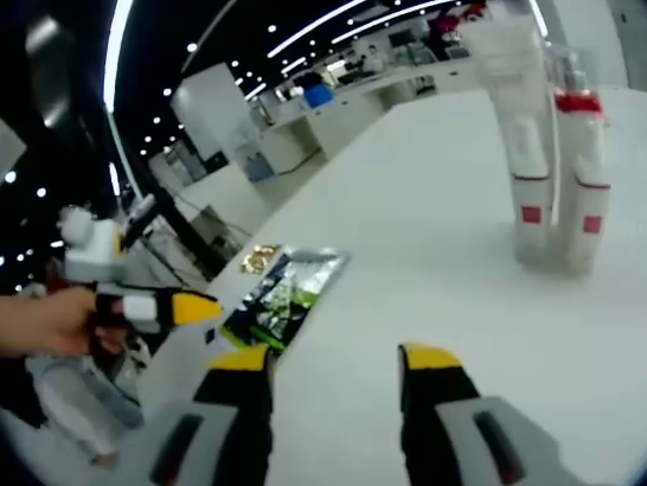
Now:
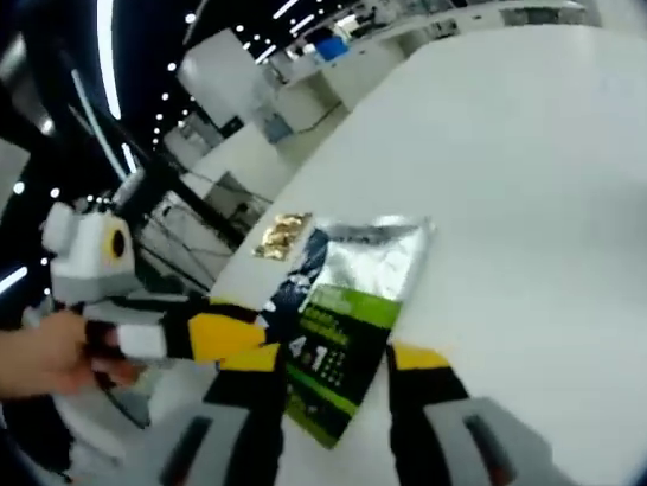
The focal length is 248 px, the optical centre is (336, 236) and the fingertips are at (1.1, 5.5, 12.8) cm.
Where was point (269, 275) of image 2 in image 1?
[249, 284]
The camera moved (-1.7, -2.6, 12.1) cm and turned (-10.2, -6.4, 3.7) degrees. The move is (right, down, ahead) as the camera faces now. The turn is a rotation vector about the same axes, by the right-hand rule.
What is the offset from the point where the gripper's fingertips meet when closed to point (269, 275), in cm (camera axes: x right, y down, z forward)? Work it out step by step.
Match in image 1: (249, 284)
Lens distortion: small
Corrected for the turn = (249, 284) rotated by (10.2, 6.4, -3.7) degrees = (282, 243)
Disparity in y = 243 - 275 = -32 px
Pixels from centre = 243 - 236 = 7 px
Depth = (focal length * move down - pixels from centre * move ahead) / disparity = (248 * (-2.6) - 7 * 12.1) / (-32) = (-644.8 - 84.7) / (-32) = -729.5 / (-32) = 22.8 cm
Right of the camera: about -6.3 cm
Down from the camera: about 3.7 cm
From the fingertips = (right, down, depth) - fingertips = (-6.3, 3.7, 22.8) - (1.1, 5.5, 12.8) = (-7.4, -1.8, 10.0) cm
If I closed now, would that point be between the fingertips? no
